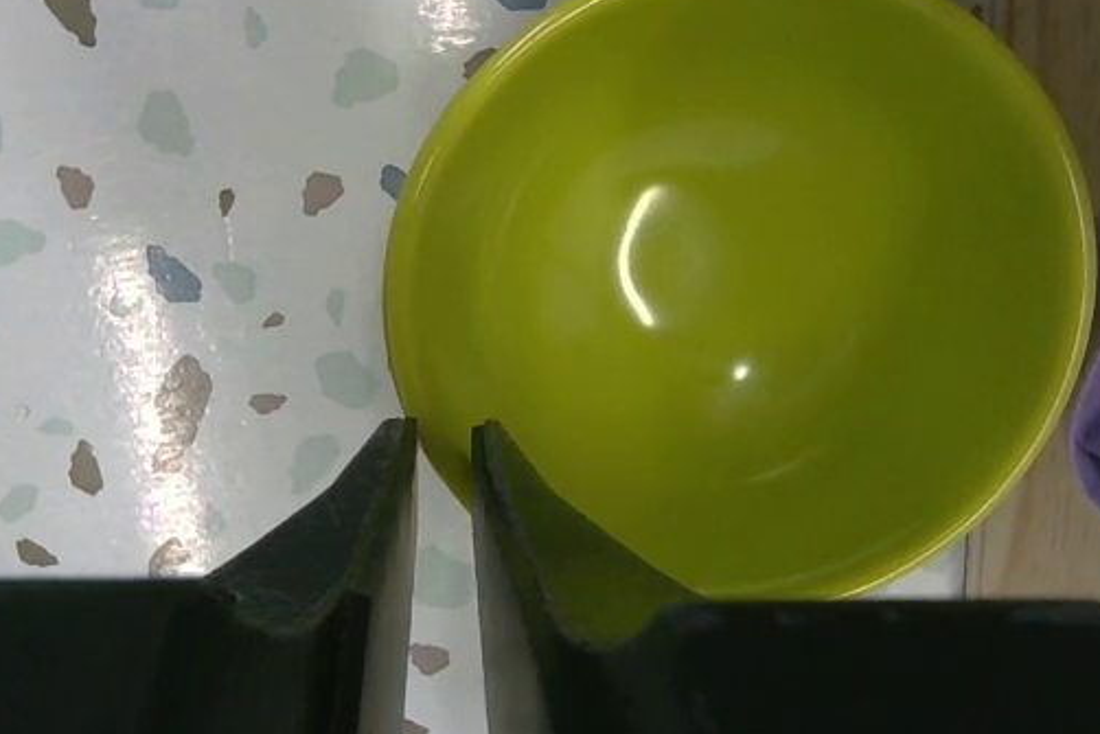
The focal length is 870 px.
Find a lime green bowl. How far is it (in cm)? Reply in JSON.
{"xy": [741, 235], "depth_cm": 17.3}
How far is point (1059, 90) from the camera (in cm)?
18.7
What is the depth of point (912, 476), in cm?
15.3
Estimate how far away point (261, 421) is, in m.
0.208
